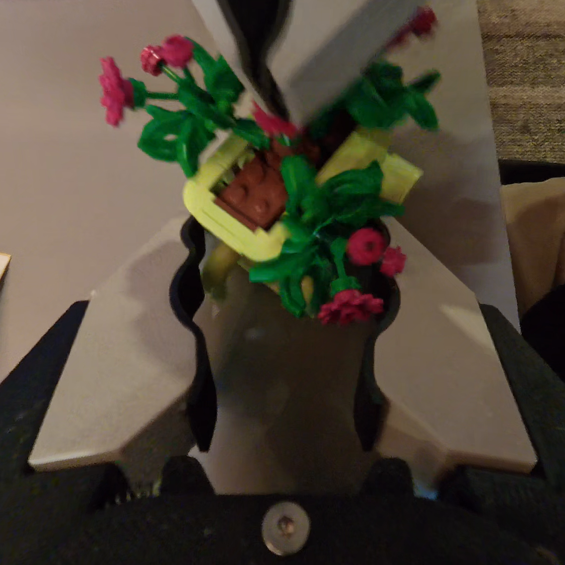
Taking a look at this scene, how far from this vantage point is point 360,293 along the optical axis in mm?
100

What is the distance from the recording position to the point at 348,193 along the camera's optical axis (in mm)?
93

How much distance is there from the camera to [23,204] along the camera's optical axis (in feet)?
0.505

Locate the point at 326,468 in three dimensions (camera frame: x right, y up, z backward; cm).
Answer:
(1.5, -6.1, -14.0)

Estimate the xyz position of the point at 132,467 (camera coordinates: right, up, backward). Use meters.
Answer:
(-0.023, -0.028, -0.065)

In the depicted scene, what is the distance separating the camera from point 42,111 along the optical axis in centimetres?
15.9

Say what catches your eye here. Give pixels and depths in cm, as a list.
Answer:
- planter (228, 216): 10.3 cm

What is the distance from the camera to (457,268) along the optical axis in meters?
0.149

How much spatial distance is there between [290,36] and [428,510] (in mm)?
68

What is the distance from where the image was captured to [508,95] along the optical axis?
2.875 ft

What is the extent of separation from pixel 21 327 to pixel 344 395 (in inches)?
4.61

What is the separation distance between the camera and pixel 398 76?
3.70 inches

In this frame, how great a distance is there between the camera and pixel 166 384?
0.075 meters
